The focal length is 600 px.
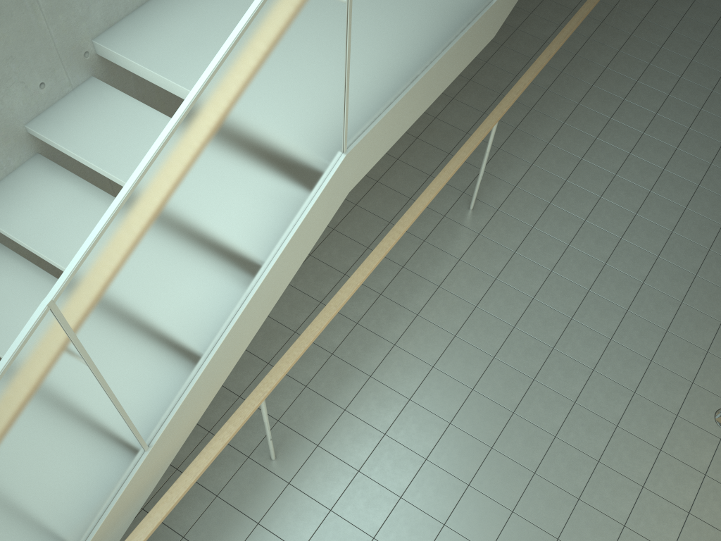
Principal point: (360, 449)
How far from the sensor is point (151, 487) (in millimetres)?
2834

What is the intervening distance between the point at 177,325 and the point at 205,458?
2.65 feet

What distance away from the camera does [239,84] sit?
1.91m

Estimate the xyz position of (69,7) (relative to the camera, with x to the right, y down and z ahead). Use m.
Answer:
(-1.41, -2.14, 2.90)

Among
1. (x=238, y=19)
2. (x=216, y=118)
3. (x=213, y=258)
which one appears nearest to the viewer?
(x=216, y=118)

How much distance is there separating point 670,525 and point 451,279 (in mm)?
2328

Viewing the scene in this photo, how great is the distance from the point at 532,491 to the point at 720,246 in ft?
9.23

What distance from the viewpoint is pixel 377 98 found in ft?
9.05

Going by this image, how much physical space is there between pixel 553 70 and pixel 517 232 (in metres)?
2.13

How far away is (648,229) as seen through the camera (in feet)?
16.1

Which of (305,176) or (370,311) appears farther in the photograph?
(370,311)

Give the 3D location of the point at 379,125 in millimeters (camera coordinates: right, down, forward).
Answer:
(93, -1563, 2888)

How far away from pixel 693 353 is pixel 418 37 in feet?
9.78

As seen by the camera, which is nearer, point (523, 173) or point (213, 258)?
point (213, 258)

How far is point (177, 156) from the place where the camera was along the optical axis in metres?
1.84

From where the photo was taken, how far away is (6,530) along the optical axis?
2101mm

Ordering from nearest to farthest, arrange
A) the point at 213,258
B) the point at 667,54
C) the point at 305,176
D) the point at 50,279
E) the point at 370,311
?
the point at 213,258
the point at 305,176
the point at 50,279
the point at 370,311
the point at 667,54

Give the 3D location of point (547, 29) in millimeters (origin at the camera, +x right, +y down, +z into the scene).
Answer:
(1859, -4179, 5949)

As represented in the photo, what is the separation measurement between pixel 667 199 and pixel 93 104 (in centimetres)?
444

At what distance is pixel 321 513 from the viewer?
3.76 m

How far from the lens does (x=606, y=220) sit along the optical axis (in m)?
4.92

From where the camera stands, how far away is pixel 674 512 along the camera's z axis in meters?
3.89

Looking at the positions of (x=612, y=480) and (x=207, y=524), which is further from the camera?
(x=612, y=480)
